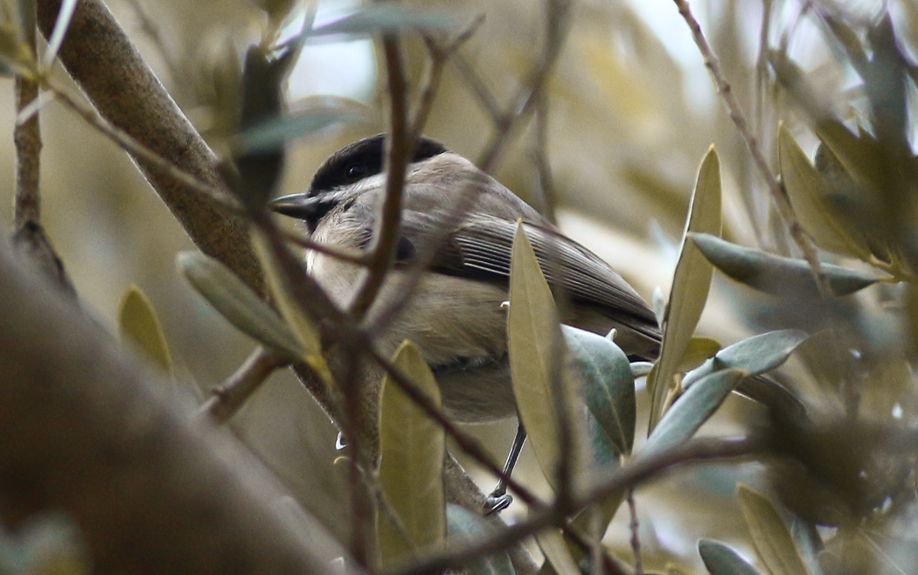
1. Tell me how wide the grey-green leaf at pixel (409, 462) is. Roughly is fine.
13 millimetres
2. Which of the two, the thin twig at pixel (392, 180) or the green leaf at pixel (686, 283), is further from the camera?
the green leaf
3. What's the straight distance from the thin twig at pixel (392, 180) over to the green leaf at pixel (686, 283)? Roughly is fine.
100 millimetres
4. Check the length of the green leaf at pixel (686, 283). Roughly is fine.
66 millimetres
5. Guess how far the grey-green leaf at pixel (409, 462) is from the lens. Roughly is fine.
306 millimetres
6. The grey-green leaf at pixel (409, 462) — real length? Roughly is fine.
45 millimetres
